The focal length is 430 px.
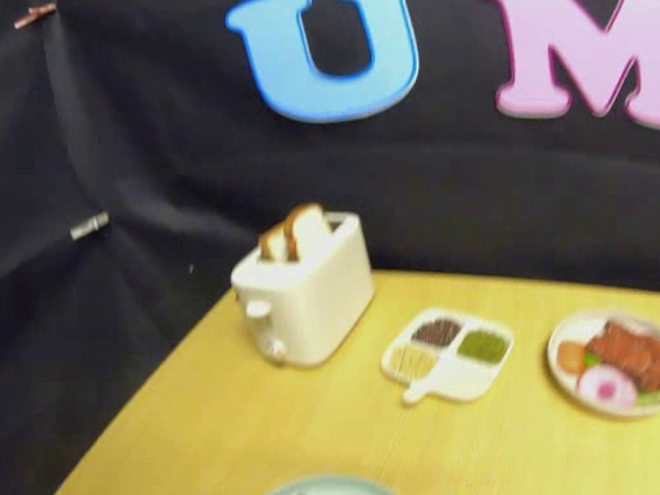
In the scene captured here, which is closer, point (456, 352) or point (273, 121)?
point (456, 352)

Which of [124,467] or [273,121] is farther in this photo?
[273,121]

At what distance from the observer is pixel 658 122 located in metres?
0.503

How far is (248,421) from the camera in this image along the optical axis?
0.520m

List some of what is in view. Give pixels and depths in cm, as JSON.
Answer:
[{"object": "divided condiment dish", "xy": [451, 355], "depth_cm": 54.5}, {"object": "white toaster", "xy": [304, 292], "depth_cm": 55.3}]

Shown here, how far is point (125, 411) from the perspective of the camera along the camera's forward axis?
58.7 centimetres

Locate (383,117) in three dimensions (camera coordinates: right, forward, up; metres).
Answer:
(0.084, 0.683, 0.254)

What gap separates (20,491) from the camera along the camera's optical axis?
627mm

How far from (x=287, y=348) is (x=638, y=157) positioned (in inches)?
25.89

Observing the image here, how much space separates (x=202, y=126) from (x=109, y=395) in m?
0.748

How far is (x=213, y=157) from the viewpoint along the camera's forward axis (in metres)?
0.829

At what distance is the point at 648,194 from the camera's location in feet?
1.850

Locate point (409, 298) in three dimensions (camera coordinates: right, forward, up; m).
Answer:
(0.142, 0.743, -0.101)

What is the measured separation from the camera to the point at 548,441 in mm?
381

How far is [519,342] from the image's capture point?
1.859ft

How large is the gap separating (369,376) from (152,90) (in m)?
0.761

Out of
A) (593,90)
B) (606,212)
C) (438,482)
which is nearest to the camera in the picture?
(438,482)

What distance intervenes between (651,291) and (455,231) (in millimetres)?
401
